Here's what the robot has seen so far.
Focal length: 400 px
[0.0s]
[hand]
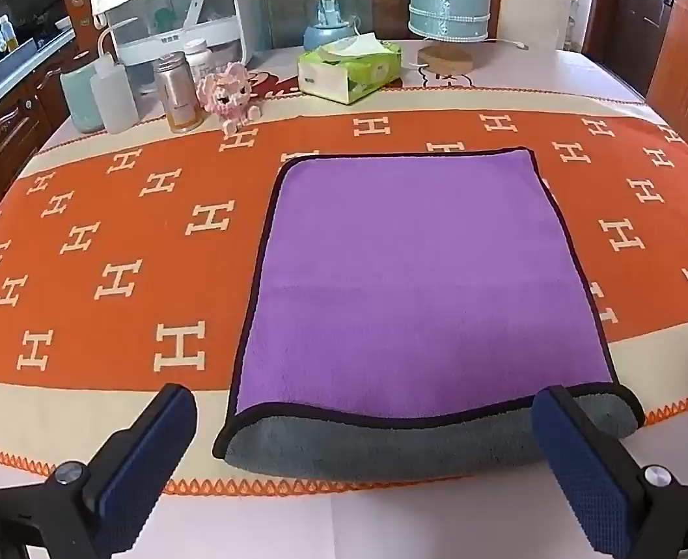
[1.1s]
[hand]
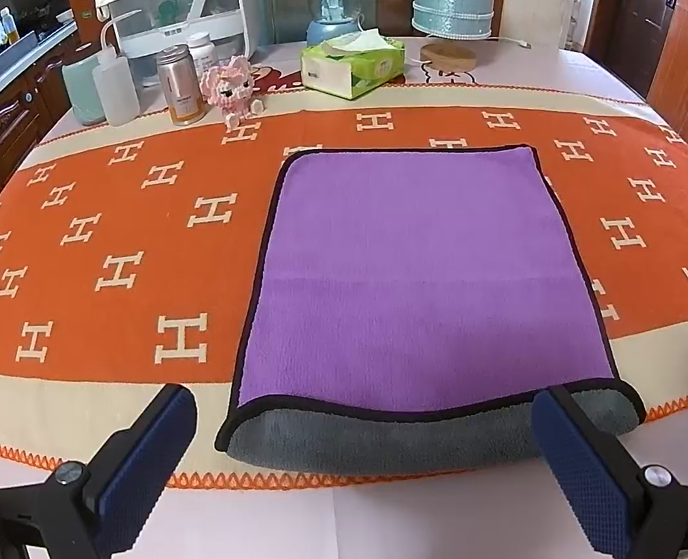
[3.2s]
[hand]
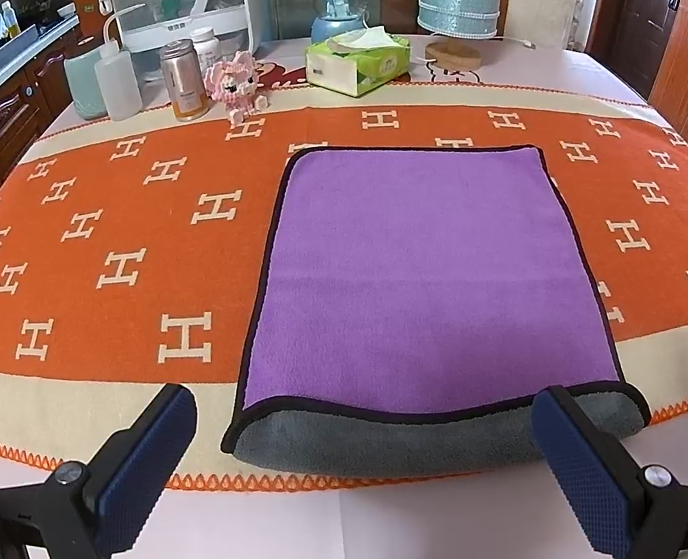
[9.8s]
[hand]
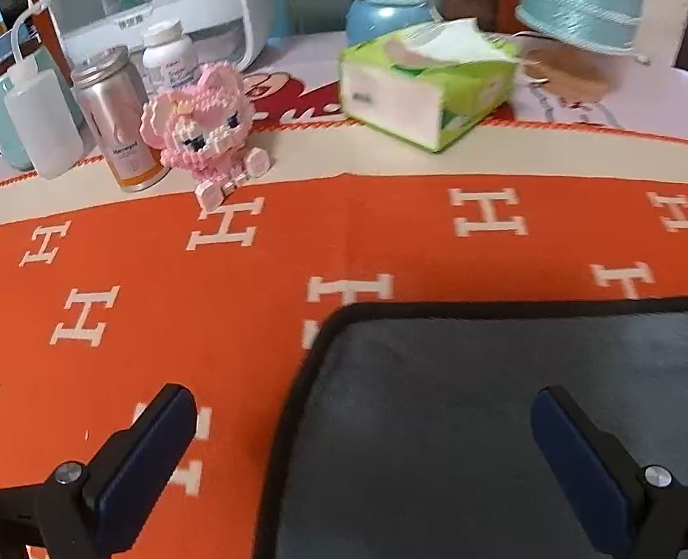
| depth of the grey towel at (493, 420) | 6.5 inches |
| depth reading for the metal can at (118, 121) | 9.8 inches |
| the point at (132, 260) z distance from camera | 9.9 inches |
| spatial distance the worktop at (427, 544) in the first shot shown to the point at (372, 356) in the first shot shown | 5.6 inches |
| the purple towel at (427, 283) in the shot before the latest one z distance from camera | 12.7 inches |
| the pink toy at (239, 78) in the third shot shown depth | 18.3 inches |
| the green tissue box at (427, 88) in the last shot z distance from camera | 9.8 inches |
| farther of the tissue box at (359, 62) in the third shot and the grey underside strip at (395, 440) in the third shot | the tissue box |
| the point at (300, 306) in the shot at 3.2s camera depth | 12.4 inches |
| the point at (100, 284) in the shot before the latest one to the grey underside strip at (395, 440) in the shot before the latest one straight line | 12.0 inches |
